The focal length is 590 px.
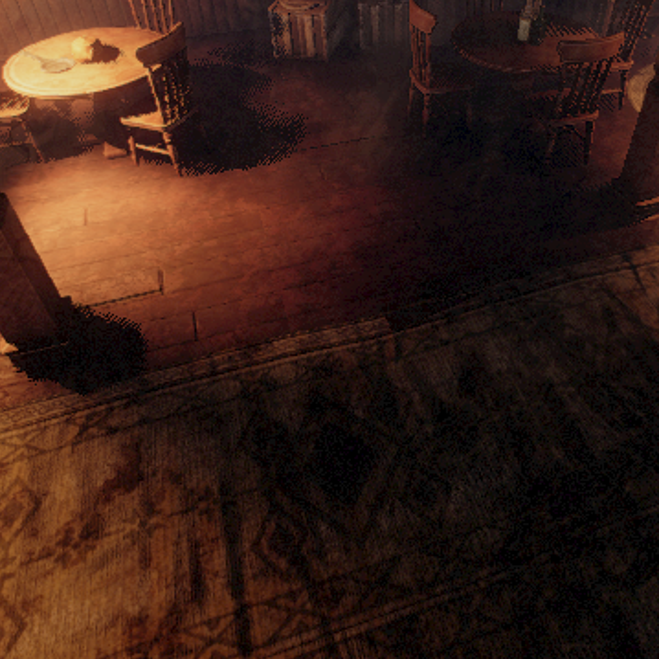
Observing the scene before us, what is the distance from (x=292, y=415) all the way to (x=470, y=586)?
1.29 metres

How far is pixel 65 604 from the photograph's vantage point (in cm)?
304

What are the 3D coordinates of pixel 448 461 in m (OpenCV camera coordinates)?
(0.66, 0.69, 3.27)

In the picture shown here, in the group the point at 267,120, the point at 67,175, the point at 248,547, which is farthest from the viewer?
the point at 267,120

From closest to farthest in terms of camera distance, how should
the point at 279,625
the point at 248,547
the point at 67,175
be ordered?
the point at 279,625 → the point at 248,547 → the point at 67,175

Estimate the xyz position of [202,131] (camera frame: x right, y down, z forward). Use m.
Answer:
(-1.14, -1.82, 5.27)

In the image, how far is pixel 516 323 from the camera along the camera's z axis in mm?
3833

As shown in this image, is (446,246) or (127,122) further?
(127,122)

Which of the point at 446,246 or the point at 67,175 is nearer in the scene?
the point at 446,246

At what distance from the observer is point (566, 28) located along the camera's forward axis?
5085mm

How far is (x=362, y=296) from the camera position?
4.15 metres

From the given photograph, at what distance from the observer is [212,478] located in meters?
3.35

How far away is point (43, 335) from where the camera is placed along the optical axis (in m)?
3.85

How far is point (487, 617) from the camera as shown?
2.79 m

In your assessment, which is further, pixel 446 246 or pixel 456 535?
pixel 446 246

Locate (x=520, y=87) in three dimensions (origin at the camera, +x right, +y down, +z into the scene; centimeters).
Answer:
(187, -237, 528)

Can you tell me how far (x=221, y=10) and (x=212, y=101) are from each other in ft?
6.35

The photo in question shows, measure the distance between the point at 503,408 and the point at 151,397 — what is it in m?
2.07

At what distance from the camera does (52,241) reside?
4.80 m

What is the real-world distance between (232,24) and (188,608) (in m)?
6.82

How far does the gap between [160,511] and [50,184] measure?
340cm

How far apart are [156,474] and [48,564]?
58 cm

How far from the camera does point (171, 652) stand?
2865 millimetres
